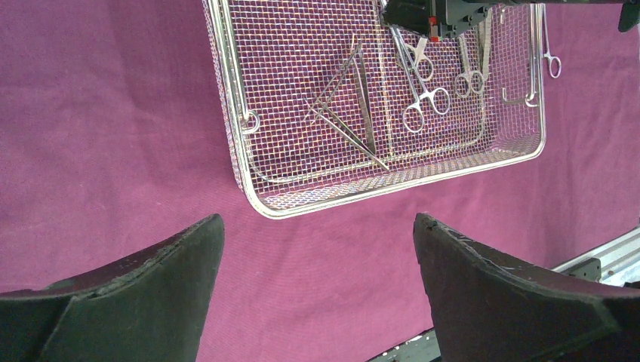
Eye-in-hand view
How far would my fingertips travel in a straight line to get to the cloth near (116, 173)? Use cm. Digits only. -> 18.8
